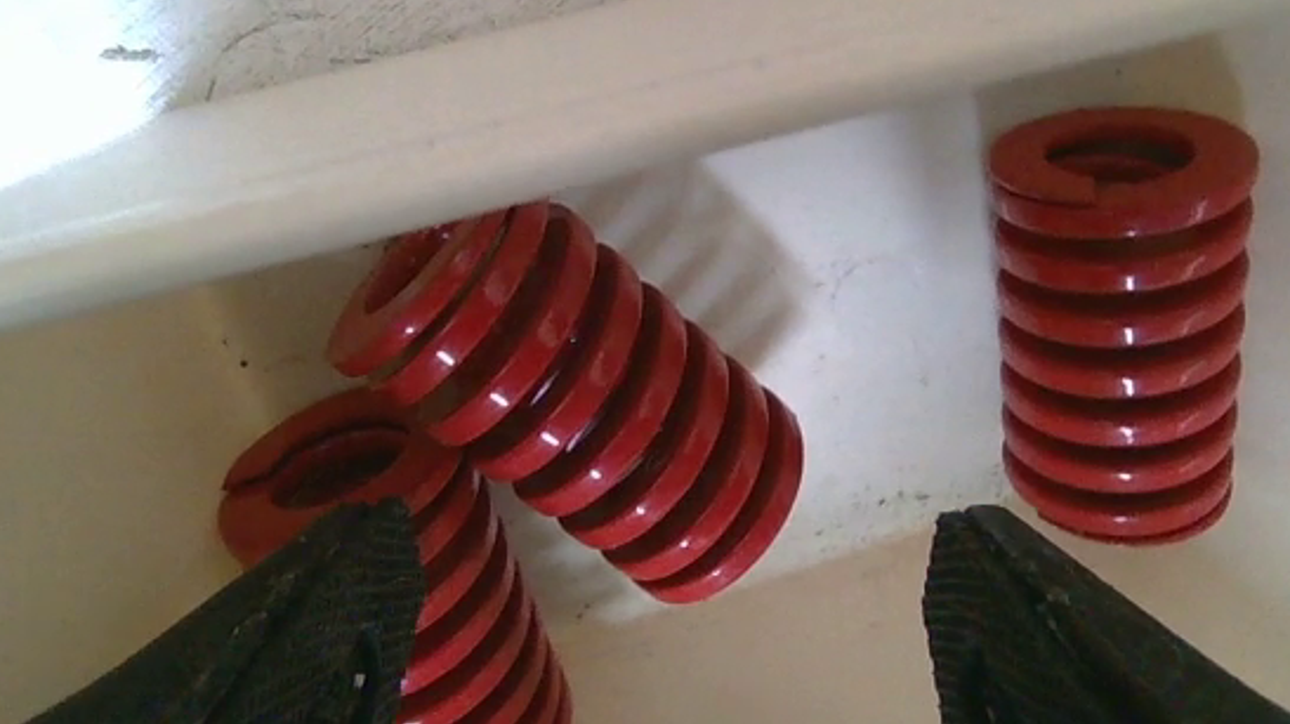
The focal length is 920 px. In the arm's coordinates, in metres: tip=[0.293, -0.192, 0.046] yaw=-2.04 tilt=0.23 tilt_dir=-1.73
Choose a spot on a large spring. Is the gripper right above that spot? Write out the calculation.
Large spring: pixel (484, 708)
Spot straight below the gripper: (670, 520)
Gap right in the picture ≈ -0.023 m
Gap up in the picture ≈ -0.030 m
Picture right, in the arm's axes = (cos(yaw), sin(yaw)) = (cos(-2.04), sin(-2.04)) = (-0.452, -0.892)
Picture up, in the arm's axes = (-sin(yaw), cos(yaw)) = (0.892, -0.452)
Move = gap right × picture right + gap up × picture up = -0.023 × (-0.452, -0.892) + (-0.030) × (0.892, -0.452) = (-0.016, 0.034) m
New position = tip + move = (0.293, -0.192) + (-0.016, 0.034) = (0.277, -0.158) m
Distance to move = √((-0.016)² + 0.034²) = 0.038 m
Lined up (within 0.02 m)? 0.038 ≥ 0.02, so no
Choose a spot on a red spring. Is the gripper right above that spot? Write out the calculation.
Red spring: pixel (1123, 211)
Spot straight below the gripper: (670, 520)
Gap right in the picture ≈ 0.052 m
Gap up in the picture ≈ 0.030 m
Picture right, in the arm's axes = (cos(yaw), sin(yaw)) = (cos(-2.04), sin(-2.04)) = (-0.452, -0.892)
Picture up, in the arm's axes = (-sin(yaw), cos(yaw)) = (0.892, -0.452)
Move = gap right × picture right + gap up × picture up = 0.052 × (-0.452, -0.892) + 0.030 × (0.892, -0.452) = (0.003, -0.060) m
New position = tip + move = (0.293, -0.192) + (0.003, -0.060) = (0.296, -0.252) m
Distance to move = √(0.003² + (-0.060)²) = 0.060 m
Lined up (within 0.02 m)? 0.060 ≥ 0.02, so no
